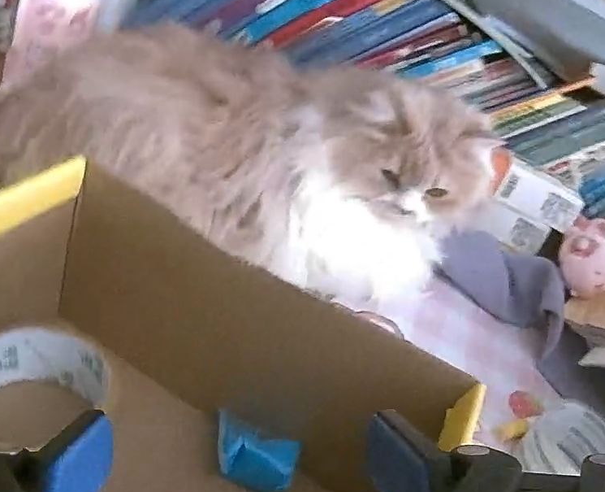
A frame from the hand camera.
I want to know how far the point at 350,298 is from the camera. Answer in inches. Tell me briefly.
18.8 in.
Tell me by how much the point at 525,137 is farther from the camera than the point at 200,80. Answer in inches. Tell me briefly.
My estimate is 6.2 in.
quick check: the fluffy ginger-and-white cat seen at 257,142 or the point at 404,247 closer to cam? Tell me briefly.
Looks like the fluffy ginger-and-white cat seen at 257,142.
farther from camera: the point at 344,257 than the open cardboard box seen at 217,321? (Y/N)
Y.
